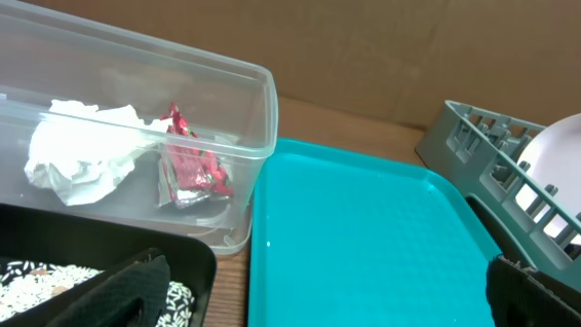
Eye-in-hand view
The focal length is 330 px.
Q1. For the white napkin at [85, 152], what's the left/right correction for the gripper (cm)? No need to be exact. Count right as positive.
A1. -18

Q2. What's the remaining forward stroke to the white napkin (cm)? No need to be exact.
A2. 14

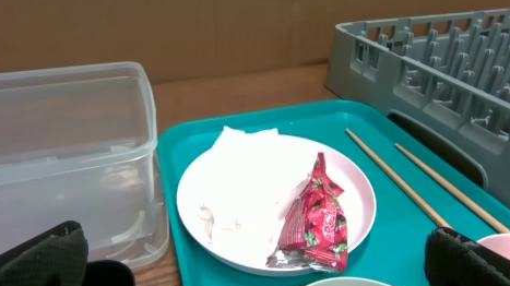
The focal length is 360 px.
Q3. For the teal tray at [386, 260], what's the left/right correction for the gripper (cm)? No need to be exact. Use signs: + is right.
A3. 11

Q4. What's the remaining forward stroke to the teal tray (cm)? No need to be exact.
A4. 14

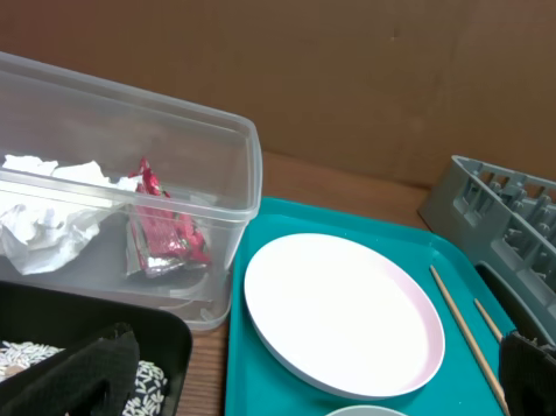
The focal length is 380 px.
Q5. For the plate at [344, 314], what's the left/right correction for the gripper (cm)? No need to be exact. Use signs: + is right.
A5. 2

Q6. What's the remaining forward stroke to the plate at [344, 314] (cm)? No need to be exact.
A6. 20

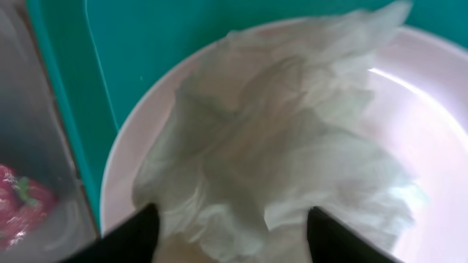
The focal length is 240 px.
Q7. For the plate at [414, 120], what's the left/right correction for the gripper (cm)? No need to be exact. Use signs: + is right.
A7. 8

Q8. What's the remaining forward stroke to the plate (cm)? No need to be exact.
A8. 2

